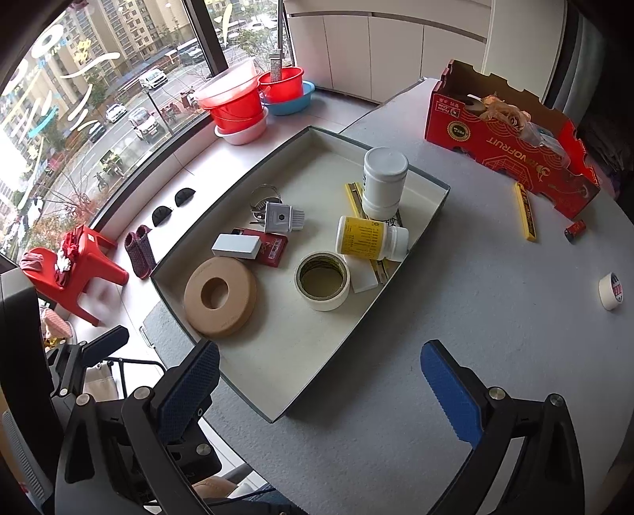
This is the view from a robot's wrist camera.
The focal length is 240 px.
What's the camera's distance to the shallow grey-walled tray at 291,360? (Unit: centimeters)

Estimated at 21.1 centimeters.

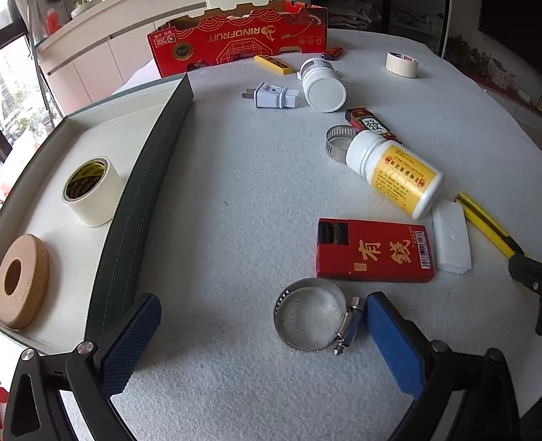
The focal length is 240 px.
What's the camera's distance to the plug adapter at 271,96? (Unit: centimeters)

Estimated at 20.9 centimeters.

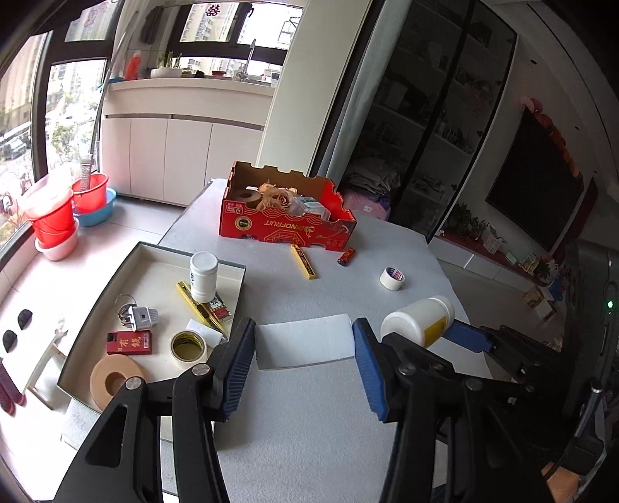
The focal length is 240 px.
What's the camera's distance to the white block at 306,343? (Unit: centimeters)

Estimated at 10.9 centimeters.

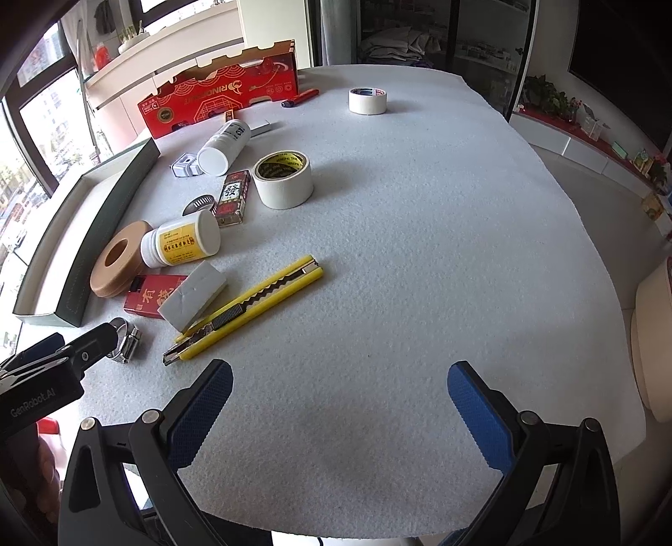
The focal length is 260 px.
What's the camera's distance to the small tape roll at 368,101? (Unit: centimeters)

Estimated at 27.7 centimeters.

